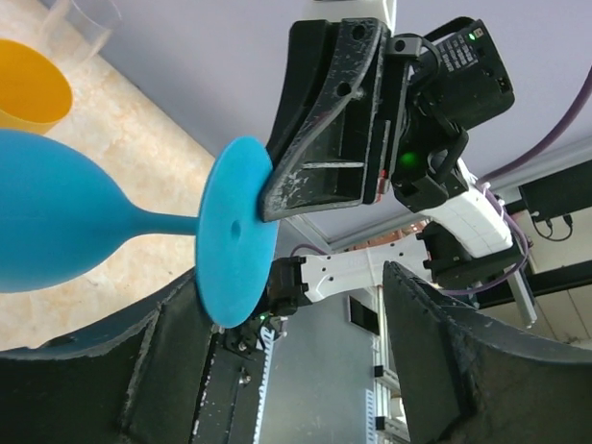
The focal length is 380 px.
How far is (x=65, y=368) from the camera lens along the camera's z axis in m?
0.052

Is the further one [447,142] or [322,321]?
[322,321]

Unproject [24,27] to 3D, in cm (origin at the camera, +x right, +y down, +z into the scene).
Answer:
(-39.1, -28.0, 53.5)

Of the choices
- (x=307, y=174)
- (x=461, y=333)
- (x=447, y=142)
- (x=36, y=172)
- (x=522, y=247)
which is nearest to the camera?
(x=461, y=333)

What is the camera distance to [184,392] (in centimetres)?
10.4

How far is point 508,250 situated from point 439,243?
0.297 ft

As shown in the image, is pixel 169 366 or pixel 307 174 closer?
pixel 169 366

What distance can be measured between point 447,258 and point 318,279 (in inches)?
7.50

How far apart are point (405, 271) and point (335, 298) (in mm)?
851

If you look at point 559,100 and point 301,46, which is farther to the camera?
point 559,100

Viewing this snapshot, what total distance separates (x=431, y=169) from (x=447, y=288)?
0.273 meters

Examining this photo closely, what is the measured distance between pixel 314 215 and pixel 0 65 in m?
0.700

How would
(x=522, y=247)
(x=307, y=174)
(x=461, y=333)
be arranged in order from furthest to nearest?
1. (x=522, y=247)
2. (x=307, y=174)
3. (x=461, y=333)

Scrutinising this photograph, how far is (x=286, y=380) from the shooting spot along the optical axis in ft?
2.321

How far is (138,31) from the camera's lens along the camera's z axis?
2.122 ft

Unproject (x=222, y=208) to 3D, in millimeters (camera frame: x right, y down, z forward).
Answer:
(-25, -5, 128)

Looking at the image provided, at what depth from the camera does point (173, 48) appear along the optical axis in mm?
665

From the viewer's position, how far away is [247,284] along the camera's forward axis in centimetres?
15.6

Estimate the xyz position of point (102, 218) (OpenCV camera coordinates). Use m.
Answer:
(-0.080, -0.001, 0.154)

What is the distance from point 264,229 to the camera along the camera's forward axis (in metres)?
0.174

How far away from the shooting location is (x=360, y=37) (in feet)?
0.644

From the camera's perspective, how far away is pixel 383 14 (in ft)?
0.694

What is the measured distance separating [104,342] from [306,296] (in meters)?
0.525
